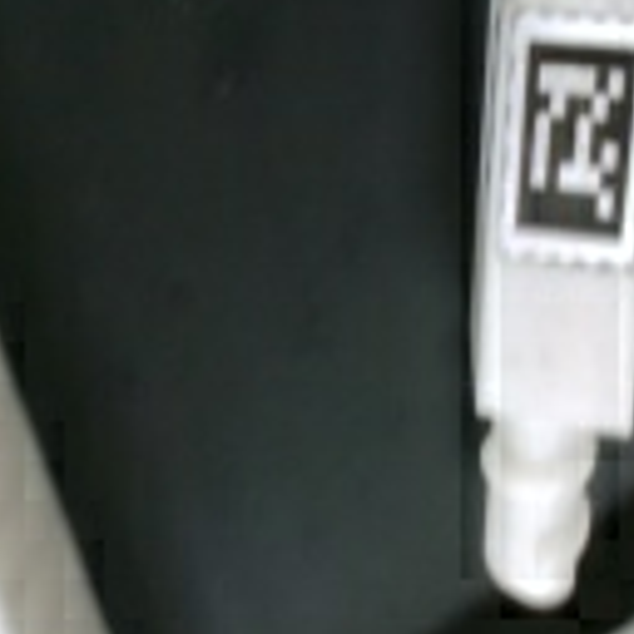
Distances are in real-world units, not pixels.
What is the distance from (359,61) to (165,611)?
0.300 ft

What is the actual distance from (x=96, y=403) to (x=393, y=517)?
0.241ft

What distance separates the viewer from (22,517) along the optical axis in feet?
0.60

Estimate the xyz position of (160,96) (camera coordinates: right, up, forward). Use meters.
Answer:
(-0.035, 0.028, 0.177)

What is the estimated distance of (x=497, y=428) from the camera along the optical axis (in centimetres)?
15.9

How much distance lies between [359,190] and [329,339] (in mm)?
21

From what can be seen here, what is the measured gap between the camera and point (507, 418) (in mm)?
150

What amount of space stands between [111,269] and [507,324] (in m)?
0.09

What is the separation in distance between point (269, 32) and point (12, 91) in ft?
0.19

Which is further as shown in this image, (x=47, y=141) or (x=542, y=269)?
(x=47, y=141)

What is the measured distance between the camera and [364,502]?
0.19 metres

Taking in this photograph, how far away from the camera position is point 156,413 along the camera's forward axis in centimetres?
19.0

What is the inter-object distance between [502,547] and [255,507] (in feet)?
0.20

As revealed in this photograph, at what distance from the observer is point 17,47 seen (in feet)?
0.59

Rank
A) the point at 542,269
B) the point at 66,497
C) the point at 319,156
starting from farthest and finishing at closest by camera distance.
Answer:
the point at 66,497, the point at 319,156, the point at 542,269

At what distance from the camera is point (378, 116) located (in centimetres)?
17.2

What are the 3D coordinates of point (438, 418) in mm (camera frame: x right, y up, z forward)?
(28, -13, 181)

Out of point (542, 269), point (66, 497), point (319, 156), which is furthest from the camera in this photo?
point (66, 497)

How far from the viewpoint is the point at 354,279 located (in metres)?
0.18

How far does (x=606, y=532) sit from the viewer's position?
0.593 feet

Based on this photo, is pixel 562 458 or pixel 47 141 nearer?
pixel 562 458

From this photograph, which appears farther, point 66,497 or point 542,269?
point 66,497

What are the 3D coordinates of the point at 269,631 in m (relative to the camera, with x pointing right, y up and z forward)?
(-0.012, -0.045, 0.196)
